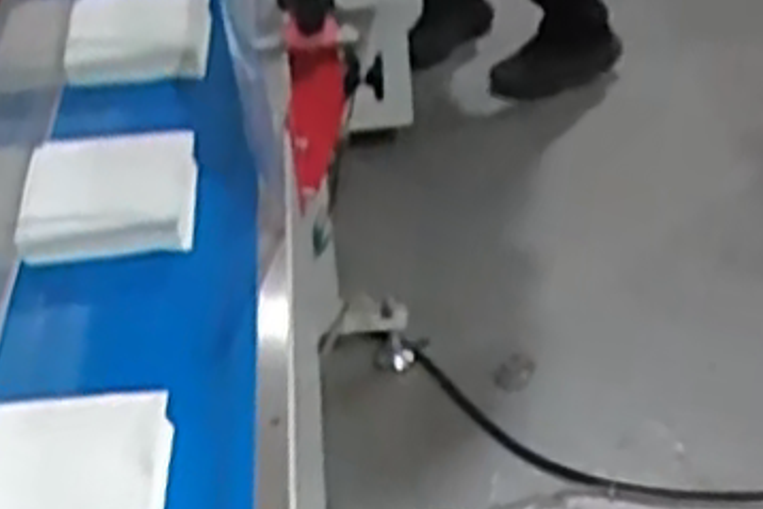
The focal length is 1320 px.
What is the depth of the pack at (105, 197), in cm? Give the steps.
Edges: (18, 205), (196, 190)
Physical span ≈ 11.5 cm
Apparent span = sqrt((196 - 18)^2 + (205 - 190)^2) = 179 px
Distance = focal length * physical span / apparent span = 1320 * 11.5 / 179 = 84.8 cm
